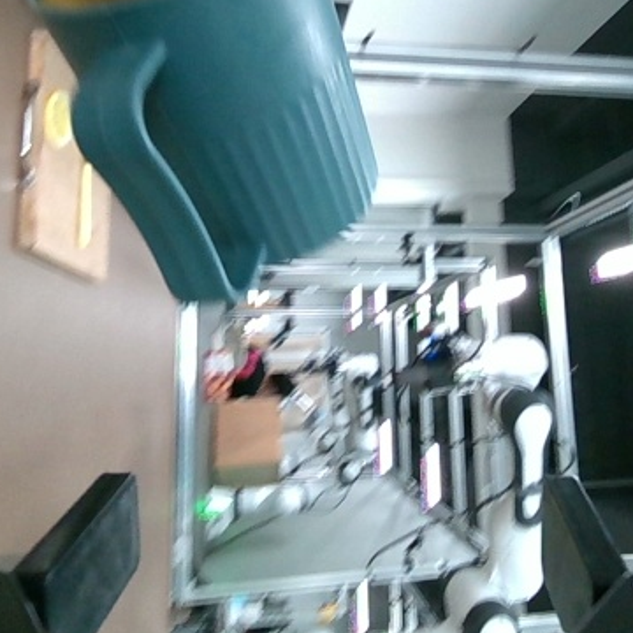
**Should the end effector go left or right so it's aligned with the cup?**
Left, judging by the image.

**How far into the scene is the cup, counting from the camera (cm)?**
Around 17.1 cm.

**How far do you have to raise or lower the gripper, in its own frame, to point straight at the cup (cm)?**
8.8 cm up in the wrist view.

